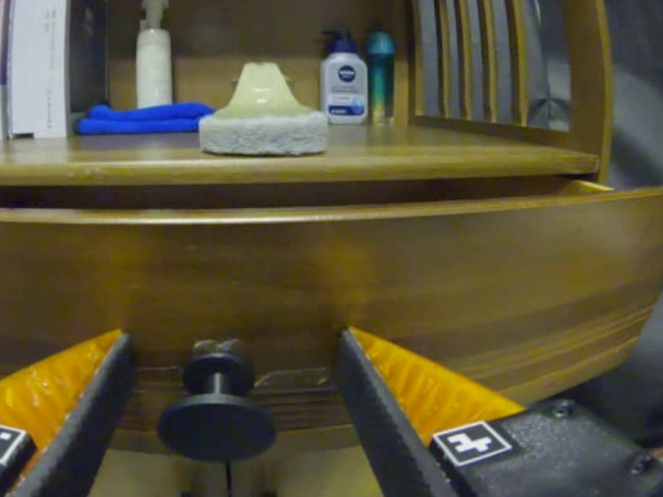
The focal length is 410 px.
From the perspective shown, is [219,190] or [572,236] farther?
[219,190]

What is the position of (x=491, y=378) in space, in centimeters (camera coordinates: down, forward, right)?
(8.2, 20.0, 8.8)

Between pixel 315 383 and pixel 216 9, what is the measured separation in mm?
519

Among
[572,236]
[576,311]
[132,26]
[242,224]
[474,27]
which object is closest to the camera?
[242,224]

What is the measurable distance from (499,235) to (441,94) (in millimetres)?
372

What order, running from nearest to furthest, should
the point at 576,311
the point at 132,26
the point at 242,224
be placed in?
the point at 242,224 < the point at 576,311 < the point at 132,26

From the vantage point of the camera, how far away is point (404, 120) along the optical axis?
1.838ft

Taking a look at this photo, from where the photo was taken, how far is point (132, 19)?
41.4cm

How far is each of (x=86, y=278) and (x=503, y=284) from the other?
167 millimetres

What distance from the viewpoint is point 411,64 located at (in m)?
0.52

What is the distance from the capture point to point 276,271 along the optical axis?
0.14 m

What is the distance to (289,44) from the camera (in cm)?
48.4

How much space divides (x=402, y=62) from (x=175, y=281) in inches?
20.57

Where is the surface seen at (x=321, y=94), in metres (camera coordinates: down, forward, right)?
(-0.226, 0.500, -0.007)

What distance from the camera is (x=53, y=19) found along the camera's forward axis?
0.873 ft

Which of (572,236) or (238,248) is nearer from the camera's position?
(238,248)

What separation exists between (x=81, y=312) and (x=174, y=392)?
54 millimetres

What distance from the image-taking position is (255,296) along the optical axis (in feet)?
0.47

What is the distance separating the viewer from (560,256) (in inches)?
6.96

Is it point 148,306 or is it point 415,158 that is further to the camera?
point 415,158

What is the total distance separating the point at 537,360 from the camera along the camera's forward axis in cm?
20.6

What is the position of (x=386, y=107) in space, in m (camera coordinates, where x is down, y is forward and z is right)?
(-0.216, 0.534, 0.081)

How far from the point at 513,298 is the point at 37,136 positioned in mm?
420
